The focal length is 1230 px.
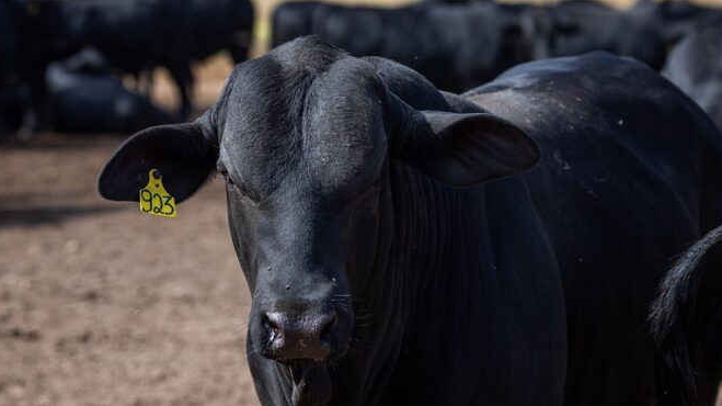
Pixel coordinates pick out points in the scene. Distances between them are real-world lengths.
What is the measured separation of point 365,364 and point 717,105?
531cm

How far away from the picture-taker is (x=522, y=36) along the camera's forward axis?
17.6 metres

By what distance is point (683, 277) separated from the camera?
3.67m

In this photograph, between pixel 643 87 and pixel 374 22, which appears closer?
pixel 643 87

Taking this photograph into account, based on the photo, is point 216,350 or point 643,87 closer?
point 643,87

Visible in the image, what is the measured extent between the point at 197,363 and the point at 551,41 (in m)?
10.6

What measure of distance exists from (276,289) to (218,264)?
6.90 m

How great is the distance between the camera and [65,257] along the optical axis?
9.97 m

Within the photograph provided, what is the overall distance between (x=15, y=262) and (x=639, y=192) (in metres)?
6.49

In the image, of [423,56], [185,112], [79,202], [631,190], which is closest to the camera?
[631,190]

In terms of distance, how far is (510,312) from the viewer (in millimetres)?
3542

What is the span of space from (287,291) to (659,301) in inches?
55.2

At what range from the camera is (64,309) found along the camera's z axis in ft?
27.4

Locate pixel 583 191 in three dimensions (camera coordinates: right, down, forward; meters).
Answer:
(0.77, -0.04, 4.25)

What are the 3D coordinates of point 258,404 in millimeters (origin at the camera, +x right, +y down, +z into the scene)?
(-546, 1066, 6509)

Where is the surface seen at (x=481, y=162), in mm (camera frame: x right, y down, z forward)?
(328, -109, 3346)

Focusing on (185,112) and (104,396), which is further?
(185,112)

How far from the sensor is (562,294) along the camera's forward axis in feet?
12.4

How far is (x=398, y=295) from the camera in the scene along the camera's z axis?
347cm

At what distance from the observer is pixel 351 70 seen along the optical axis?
10.9 feet

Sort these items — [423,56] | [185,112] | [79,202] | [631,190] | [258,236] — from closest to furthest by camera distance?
[258,236] → [631,190] → [79,202] → [423,56] → [185,112]

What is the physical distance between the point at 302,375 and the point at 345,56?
896mm

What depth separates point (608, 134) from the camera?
4.58 m
